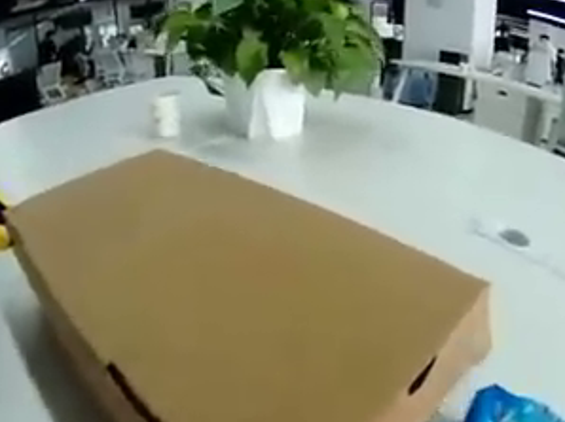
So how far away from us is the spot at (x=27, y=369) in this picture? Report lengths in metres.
It's 0.225 metres away.
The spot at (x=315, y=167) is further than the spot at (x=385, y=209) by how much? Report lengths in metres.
0.118 metres farther.
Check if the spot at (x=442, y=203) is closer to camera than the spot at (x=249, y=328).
Nope.
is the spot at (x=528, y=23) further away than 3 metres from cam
Yep.
